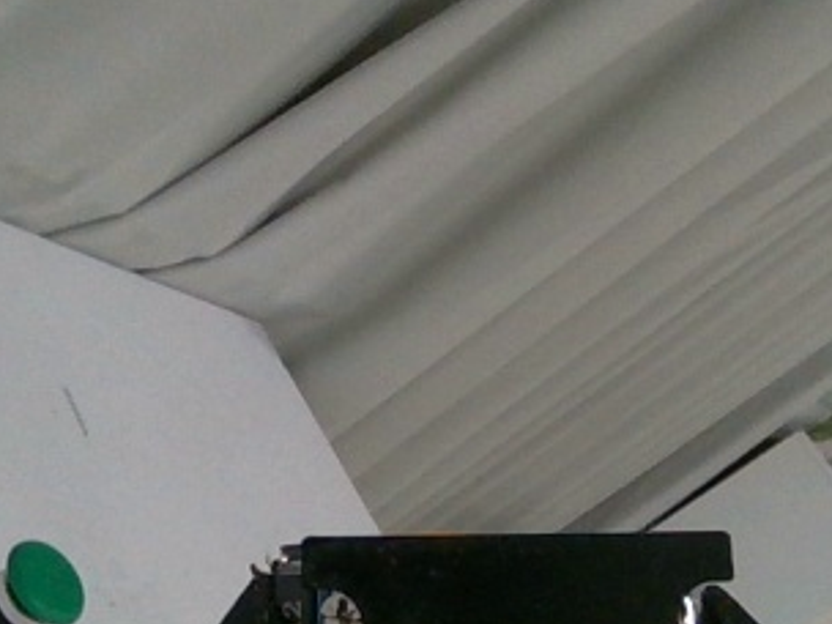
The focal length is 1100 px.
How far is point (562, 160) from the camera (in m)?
0.976
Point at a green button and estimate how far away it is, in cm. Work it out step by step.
Position in the image: (45, 587)
Edge pixels: (45, 543), (45, 622)
Apparent span = 622 - 543 = 79 px
Actual span: about 3.3 cm
Distance from the camera = focal length * actual span / apparent span = 1100 * 3.3 / 79 = 45.9 cm
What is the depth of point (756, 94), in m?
0.927
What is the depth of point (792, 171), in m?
1.131
